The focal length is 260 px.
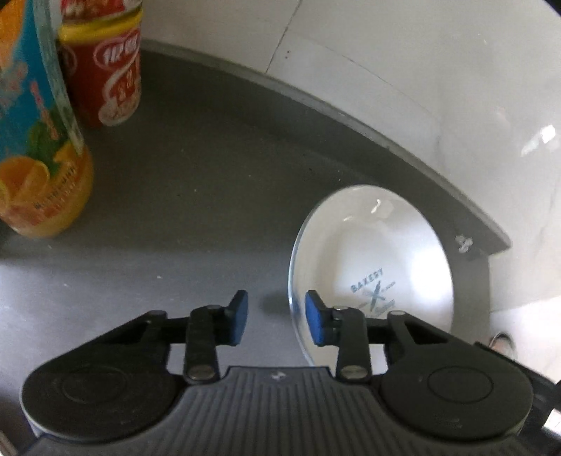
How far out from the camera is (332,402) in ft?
0.161

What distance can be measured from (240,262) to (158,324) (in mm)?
97

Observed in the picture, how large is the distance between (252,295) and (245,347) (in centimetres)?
3.6

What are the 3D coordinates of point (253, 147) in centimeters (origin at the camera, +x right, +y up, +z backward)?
(-2.0, 7.4, -21.0)

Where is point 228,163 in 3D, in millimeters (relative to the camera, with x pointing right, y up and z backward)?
(-38, 56, -198)

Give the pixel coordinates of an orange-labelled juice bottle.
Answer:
(39, 140)

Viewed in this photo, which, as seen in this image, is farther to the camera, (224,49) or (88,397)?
(224,49)

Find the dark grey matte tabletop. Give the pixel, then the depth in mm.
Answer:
(210, 182), 188 mm

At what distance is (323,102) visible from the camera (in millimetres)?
192

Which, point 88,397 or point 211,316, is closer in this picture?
point 88,397

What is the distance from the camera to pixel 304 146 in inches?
8.81

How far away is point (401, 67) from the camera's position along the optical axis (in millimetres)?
144

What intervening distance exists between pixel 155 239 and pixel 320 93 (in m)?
0.167

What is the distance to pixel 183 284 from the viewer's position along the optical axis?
160 millimetres

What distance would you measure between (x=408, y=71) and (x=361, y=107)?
5.3cm

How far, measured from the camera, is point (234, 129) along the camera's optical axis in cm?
20.9

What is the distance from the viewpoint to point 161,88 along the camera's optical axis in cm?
18.3

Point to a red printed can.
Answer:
(116, 74)

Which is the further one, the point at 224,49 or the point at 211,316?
the point at 224,49

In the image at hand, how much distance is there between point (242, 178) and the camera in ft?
0.650
